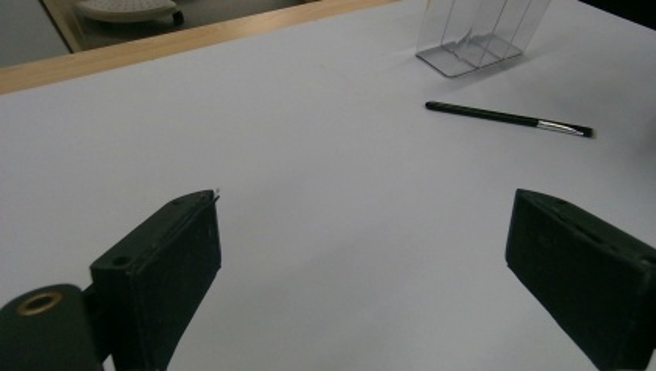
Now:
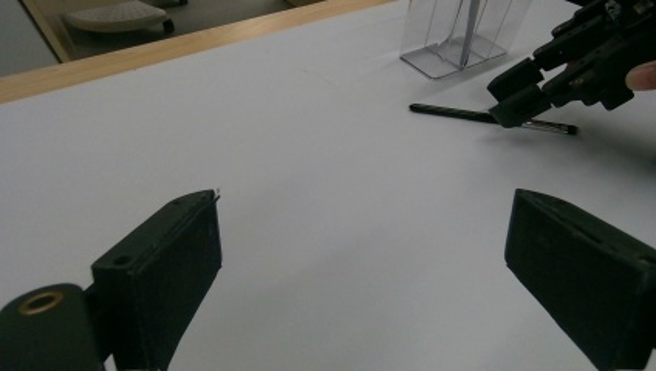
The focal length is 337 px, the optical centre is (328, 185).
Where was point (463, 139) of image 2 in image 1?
[478, 138]
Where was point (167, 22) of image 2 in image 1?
[177, 14]
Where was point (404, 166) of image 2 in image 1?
[419, 163]
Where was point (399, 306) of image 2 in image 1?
[415, 300]
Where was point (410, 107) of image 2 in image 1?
[426, 105]
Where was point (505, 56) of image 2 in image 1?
[521, 56]
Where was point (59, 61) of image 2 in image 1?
[70, 50]
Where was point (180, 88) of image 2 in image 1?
[197, 80]
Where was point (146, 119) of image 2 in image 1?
[164, 110]
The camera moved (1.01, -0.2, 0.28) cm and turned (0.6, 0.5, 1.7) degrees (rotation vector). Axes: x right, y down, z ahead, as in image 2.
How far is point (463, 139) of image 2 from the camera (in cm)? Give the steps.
Match in image 1: (478, 138)
Lens distortion: small
Without the rotation = (478, 138) rotated by (-0.6, -0.5, -1.7) degrees = (473, 137)
Shift in x = 473 - 463 = 10 px
Pixels from centre = 473 - 328 = 145 px
Depth = (focal length * move right - pixels from centre * move ahead) / shift = (337 * 1.01 - 145 * 0.28) / 10 = (340.37 - 40.6) / 10 = 299.77 / 10 = 30.0 cm
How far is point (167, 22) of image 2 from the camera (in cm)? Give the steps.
Match in image 1: (177, 14)
Lens distortion: small
Without the rotation = (177, 14) rotated by (-0.6, -0.5, -1.7) degrees = (169, 22)
Shift in x = 169 - 167 = 2 px, too small to triangulate
Depth by eye ≈ 166.6 cm
